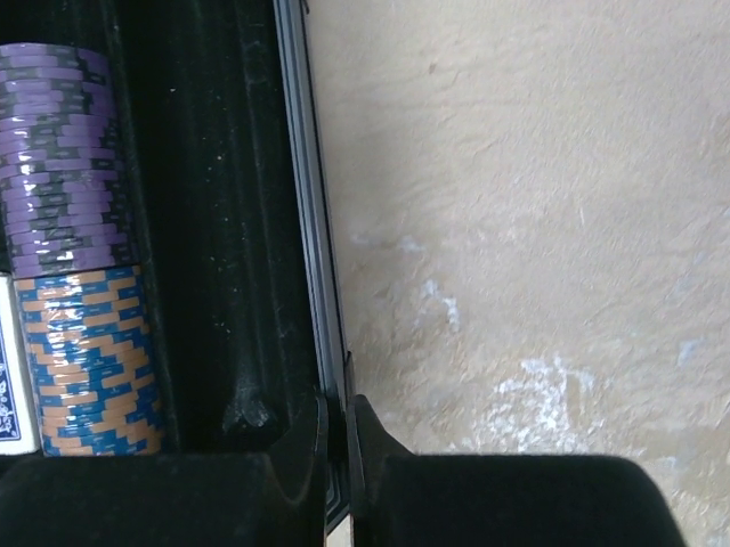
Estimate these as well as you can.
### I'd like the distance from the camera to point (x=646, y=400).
Approximately 0.188 metres.

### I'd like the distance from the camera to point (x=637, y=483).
Approximately 0.033 metres.

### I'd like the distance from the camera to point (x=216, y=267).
Approximately 0.179 metres.

